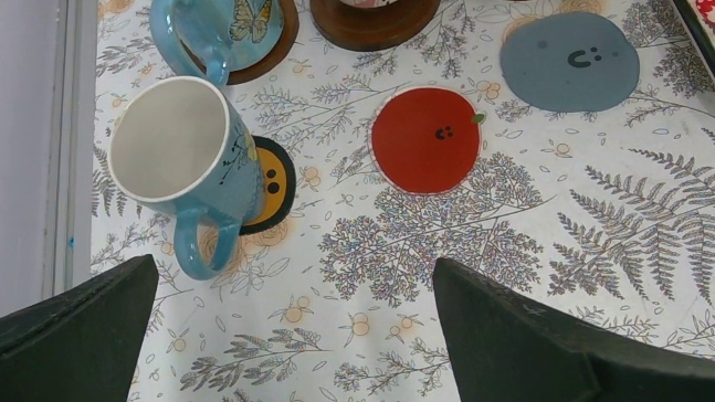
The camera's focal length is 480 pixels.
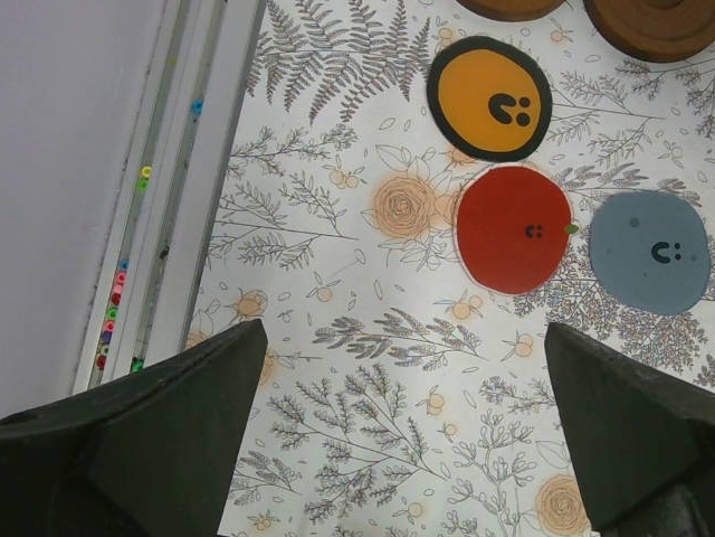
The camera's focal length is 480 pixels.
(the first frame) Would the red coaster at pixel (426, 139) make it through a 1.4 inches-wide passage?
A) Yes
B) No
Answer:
B
